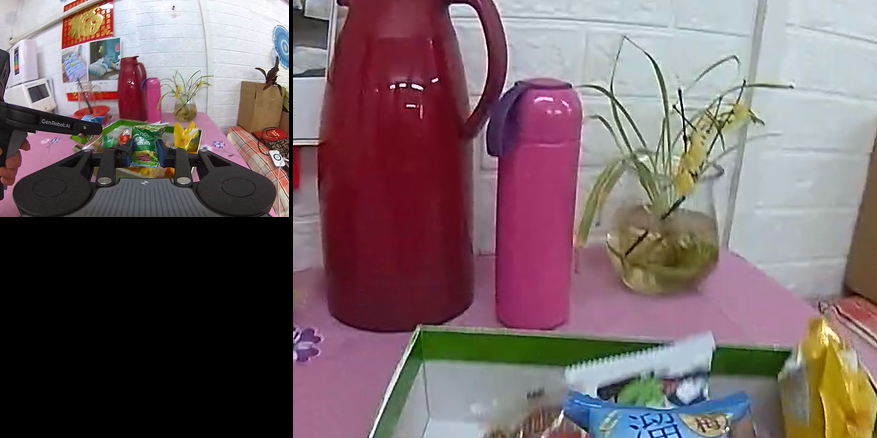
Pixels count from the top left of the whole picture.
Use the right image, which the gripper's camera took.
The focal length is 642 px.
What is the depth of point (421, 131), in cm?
45.0
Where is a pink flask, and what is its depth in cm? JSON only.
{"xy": [536, 206], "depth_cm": 47.5}
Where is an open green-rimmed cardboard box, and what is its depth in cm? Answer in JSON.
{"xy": [403, 405], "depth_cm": 33.4}
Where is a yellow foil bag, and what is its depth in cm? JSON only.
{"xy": [827, 405], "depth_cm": 31.5}
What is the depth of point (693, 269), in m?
0.605
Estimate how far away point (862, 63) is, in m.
0.736
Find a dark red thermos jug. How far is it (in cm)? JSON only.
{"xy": [398, 148], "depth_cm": 44.7}
